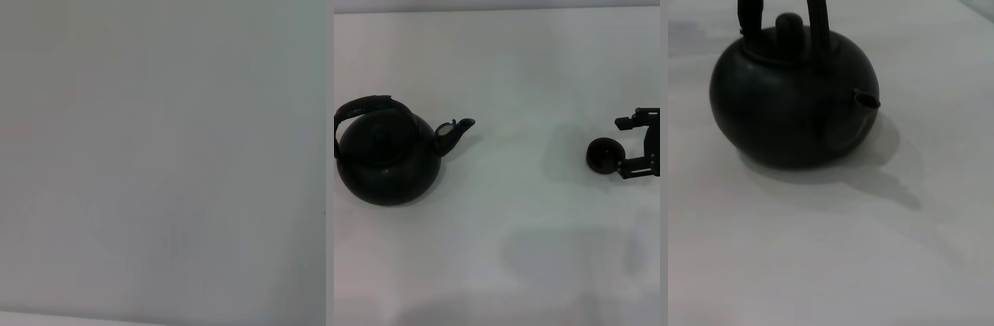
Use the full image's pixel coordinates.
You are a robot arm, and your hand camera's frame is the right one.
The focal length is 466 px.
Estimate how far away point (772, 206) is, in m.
0.34
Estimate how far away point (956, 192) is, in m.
0.36
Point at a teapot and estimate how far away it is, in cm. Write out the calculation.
Position in the image: (792, 101)
Endpoints: (710, 84), (878, 84)
Size in the image = 878 - 710 = 168 px
True size ≈ 12.5 cm
Depth = focal length · true size / size in the image = 466 · 12.5 / 168 = 34.7 cm
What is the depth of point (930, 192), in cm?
35.9
